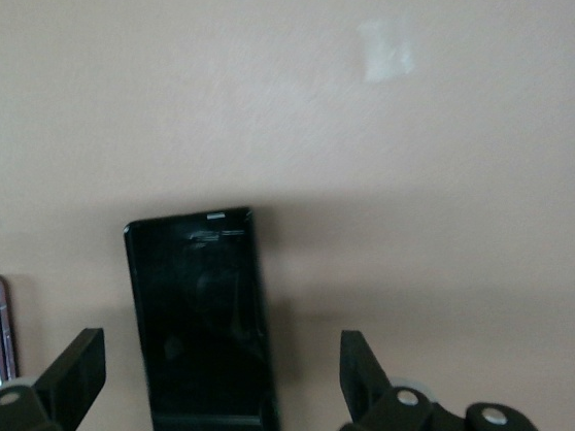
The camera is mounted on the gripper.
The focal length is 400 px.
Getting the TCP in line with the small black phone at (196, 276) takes 1.7 centimeters left and 1.3 centimeters up.
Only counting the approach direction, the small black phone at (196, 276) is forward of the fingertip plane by 4.3 centimeters.
